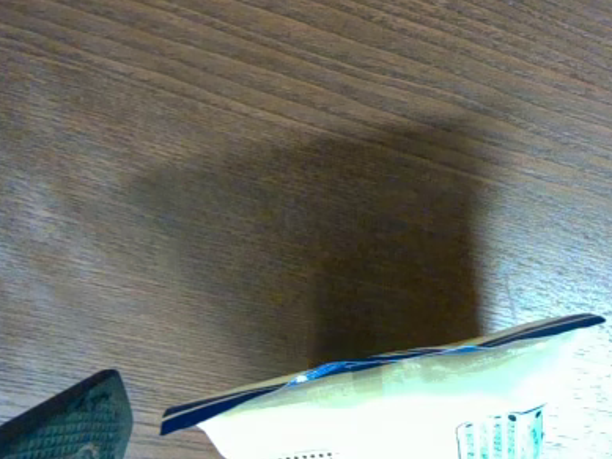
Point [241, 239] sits 20.3 centimeters from the camera.
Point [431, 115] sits 17.6 centimeters from the camera.
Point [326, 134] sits 18.3 centimeters from the camera.
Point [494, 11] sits 16.1 centimeters from the camera.
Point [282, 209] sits 19.7 centimeters from the camera.
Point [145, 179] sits 19.7 centimeters from the camera.
